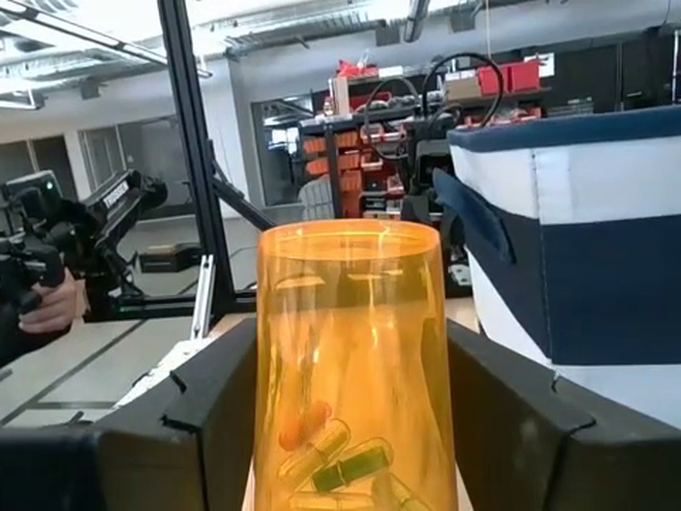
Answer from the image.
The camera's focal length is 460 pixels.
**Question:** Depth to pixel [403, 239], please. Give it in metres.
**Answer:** 0.087 metres

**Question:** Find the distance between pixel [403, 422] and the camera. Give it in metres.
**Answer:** 0.081 metres

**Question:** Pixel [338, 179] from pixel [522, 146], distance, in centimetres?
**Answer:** 262.3 centimetres

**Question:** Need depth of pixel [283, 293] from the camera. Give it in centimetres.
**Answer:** 8.5 centimetres

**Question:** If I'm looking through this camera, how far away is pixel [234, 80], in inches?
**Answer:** 197.9 inches

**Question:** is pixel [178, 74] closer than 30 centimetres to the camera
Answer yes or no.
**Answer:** No

